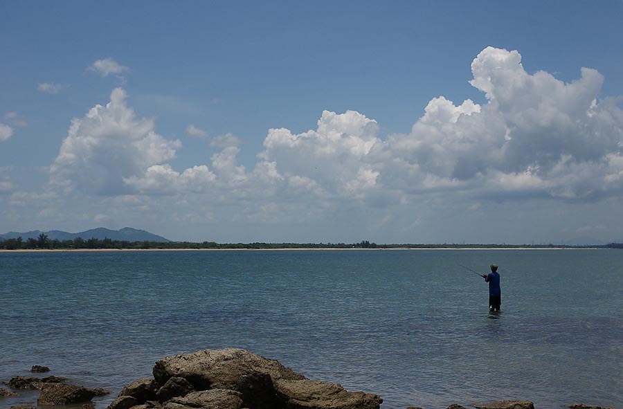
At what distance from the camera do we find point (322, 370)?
58.6 ft

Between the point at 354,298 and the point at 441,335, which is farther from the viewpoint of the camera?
the point at 354,298

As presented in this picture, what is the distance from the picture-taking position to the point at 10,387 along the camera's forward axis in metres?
16.0

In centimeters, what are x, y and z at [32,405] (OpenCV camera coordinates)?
(-705, 510, 1428)

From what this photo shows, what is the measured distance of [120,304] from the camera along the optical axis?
37.9 metres

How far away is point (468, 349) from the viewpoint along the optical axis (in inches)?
825

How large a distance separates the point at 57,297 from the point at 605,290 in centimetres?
4632

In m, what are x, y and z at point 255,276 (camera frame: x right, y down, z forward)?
(-7.51, 9.59, 75.12)

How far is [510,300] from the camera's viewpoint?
132 ft

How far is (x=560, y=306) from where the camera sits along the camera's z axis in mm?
36250

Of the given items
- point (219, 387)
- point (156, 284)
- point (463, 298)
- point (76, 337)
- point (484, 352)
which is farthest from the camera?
point (156, 284)

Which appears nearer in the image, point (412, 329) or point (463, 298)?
point (412, 329)

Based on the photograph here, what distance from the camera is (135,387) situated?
1412cm

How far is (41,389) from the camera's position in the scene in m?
14.9

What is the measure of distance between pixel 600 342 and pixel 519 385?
8.67 meters

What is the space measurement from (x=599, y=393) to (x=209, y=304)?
27.2m

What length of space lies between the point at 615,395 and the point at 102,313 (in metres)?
26.9

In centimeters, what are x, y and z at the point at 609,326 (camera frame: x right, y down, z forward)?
(1418, 583, 2684)

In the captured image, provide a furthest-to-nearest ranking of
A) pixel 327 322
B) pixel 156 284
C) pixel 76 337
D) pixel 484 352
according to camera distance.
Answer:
pixel 156 284, pixel 327 322, pixel 76 337, pixel 484 352

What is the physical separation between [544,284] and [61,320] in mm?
47620

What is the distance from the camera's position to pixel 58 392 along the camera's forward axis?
1442 cm

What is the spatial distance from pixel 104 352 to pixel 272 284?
3766 centimetres
